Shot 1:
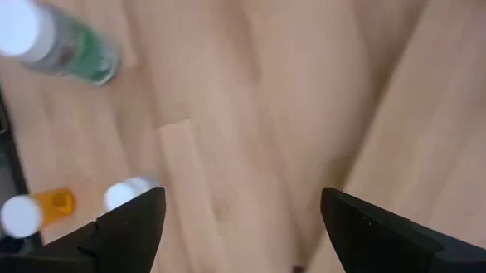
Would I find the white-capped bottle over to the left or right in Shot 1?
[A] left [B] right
A
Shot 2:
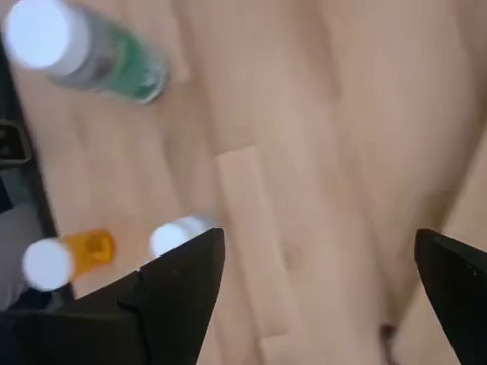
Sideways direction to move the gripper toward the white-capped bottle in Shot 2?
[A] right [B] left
B
